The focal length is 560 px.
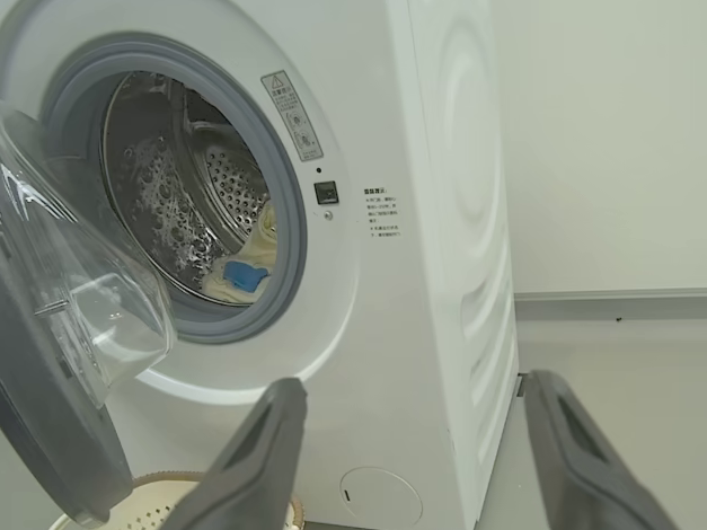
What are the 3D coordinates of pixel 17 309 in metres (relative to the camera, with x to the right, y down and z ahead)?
(-0.181, 0.025, 0.319)

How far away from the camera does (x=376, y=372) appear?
57.0cm

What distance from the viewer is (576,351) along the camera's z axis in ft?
3.386

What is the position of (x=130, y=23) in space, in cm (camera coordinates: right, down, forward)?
(-19.8, -21.5, 54.0)

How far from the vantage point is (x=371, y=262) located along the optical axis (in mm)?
521

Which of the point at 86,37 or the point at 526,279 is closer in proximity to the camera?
the point at 86,37

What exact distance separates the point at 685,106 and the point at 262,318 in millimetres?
805

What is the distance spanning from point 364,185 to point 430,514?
0.390 m

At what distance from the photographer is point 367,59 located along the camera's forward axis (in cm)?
45.4

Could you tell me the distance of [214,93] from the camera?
1.742 ft

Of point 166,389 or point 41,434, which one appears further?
point 166,389

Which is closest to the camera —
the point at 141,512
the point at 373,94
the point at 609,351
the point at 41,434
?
the point at 41,434

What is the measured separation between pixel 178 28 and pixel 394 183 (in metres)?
0.233

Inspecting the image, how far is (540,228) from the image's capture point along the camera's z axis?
107.7 cm

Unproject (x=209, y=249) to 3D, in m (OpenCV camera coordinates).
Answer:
(-0.202, -0.020, 0.819)

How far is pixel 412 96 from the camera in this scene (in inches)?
18.54

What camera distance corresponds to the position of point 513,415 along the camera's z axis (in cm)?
85.7

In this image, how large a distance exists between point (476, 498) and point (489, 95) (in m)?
0.505

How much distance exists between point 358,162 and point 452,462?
330 millimetres

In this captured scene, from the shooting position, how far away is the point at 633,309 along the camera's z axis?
1146mm

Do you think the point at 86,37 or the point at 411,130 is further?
the point at 86,37

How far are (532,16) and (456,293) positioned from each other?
62.1 centimetres

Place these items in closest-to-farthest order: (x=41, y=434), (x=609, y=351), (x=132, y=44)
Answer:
(x=41, y=434) → (x=132, y=44) → (x=609, y=351)
